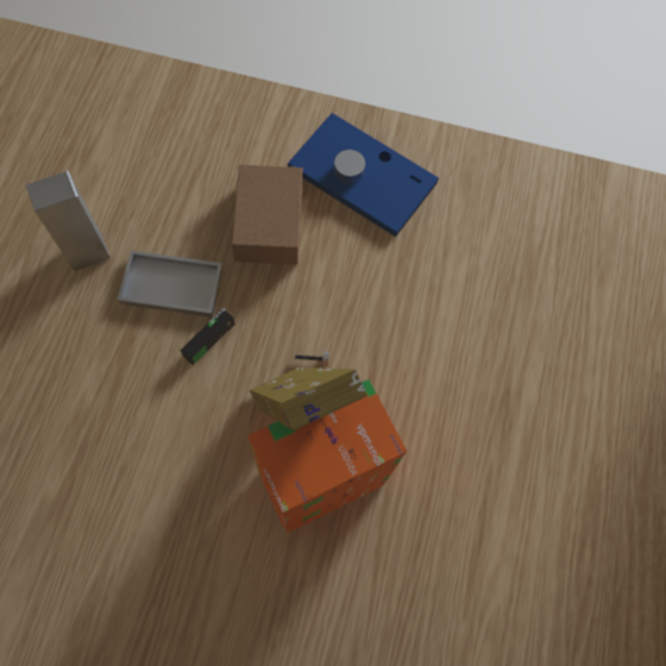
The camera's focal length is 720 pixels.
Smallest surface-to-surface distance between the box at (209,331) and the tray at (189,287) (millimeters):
8
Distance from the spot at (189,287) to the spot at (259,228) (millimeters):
94
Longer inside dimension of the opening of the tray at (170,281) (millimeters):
87
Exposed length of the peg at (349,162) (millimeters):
15
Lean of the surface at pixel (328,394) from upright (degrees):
70
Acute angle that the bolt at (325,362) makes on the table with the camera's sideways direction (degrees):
3
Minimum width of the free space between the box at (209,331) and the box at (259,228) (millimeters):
61
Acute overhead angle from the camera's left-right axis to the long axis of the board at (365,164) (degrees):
35
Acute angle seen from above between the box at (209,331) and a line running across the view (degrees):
49
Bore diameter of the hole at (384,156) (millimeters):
14
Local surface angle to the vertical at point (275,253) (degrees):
0
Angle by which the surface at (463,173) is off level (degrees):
0
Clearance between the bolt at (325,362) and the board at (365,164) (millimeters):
151
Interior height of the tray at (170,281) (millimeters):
8
